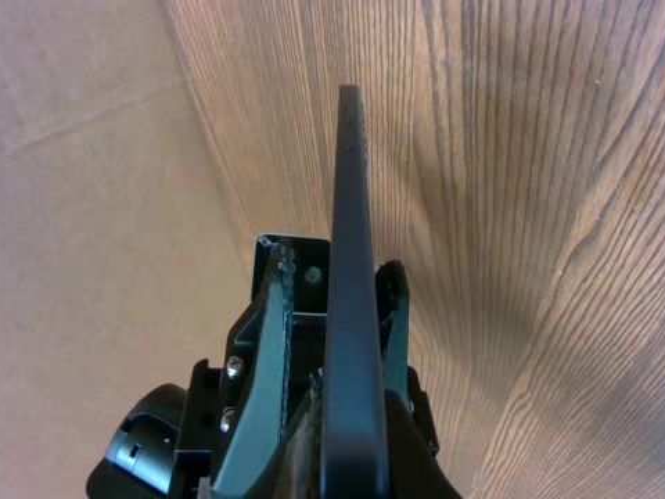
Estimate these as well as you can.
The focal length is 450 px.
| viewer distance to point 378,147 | 341 mm |
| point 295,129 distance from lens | 389 mm |
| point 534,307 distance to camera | 340 mm |
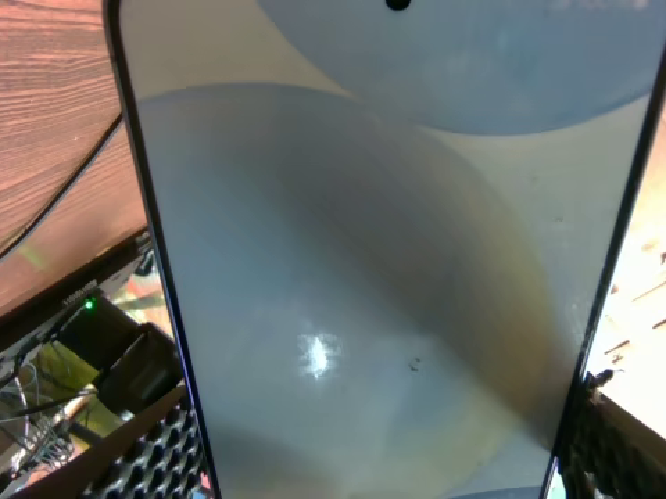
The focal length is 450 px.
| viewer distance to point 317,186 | 68 mm |
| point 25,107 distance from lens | 250 mm |
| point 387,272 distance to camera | 73 mm |
